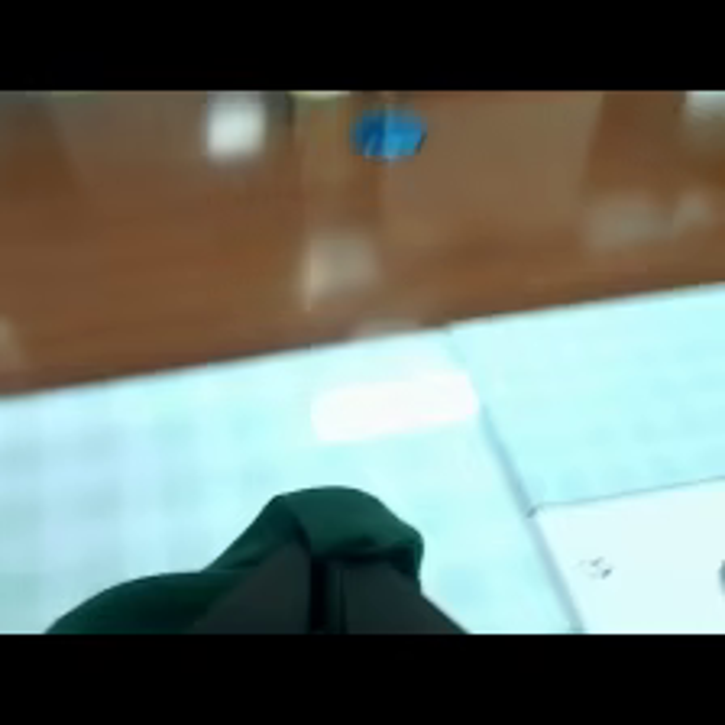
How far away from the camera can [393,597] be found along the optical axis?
0.493ft

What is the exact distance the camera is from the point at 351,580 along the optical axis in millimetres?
160
